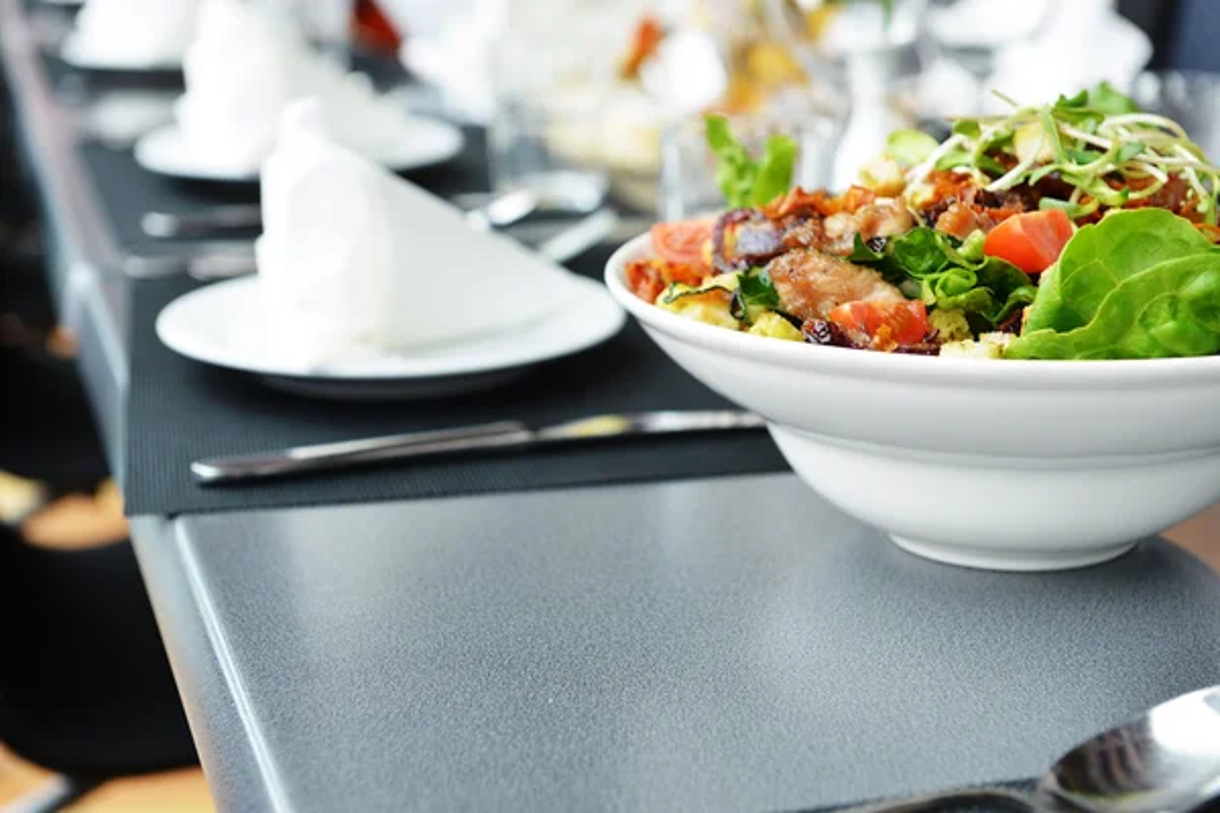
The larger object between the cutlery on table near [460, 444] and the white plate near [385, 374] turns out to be the cutlery on table.
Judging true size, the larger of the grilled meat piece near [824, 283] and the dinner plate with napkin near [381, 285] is the dinner plate with napkin.
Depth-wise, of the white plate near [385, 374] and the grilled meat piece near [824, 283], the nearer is the grilled meat piece.
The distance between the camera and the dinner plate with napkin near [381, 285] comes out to 1005 millimetres.
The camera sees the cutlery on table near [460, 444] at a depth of 946 millimetres.
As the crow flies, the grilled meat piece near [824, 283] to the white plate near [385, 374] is 219 millimetres.
